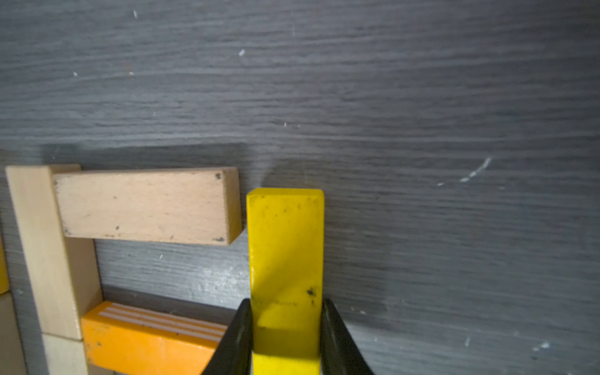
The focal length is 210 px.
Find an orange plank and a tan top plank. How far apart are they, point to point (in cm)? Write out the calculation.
Orange plank: pixel (145, 337), depth ≈ 10.7 cm
Tan top plank: pixel (145, 206), depth ≈ 9.2 cm
Offset in the image plane ≈ 6.4 cm
Depth offset = 10.7 - 9.2 = 1.5 cm
Distance = √(offset in the image plane² + depth offset²) = √(6.4² + 1.5²) = 6.6 cm
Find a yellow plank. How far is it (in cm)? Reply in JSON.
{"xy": [286, 252], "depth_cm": 7.9}
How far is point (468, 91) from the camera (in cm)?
7.5
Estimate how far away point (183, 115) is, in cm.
9.8
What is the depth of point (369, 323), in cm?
9.5
